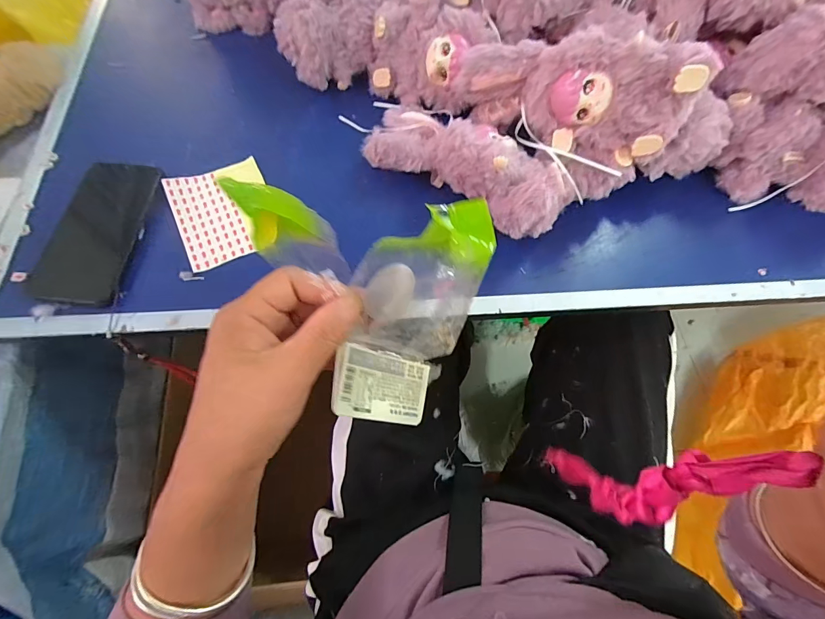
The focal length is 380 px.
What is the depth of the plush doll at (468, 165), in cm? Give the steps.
Opposite edges: (382, 118), (562, 211)
True span: about 21.7 cm
Span in pixels = sqrt((562 - 382)^2 + (211 - 118)^2) = 203 px
Depth = focal length * true span / span in pixels = 380 * 21.7 / 203 = 40.6 cm
